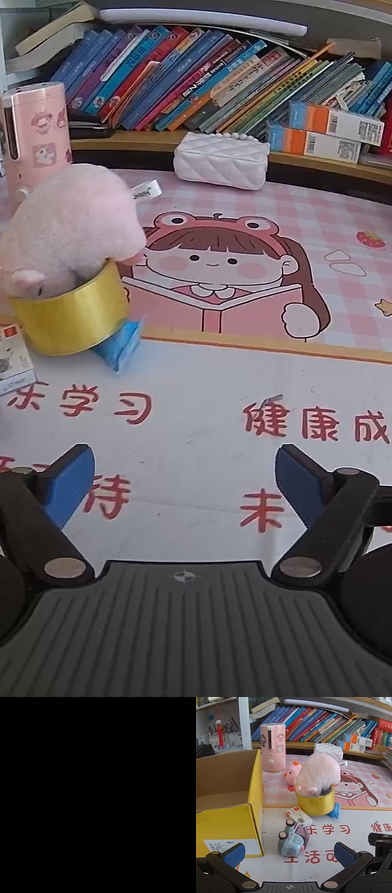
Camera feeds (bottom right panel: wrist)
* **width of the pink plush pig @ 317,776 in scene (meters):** 0.074
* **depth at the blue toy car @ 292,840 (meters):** 0.213
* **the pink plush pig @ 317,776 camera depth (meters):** 0.255
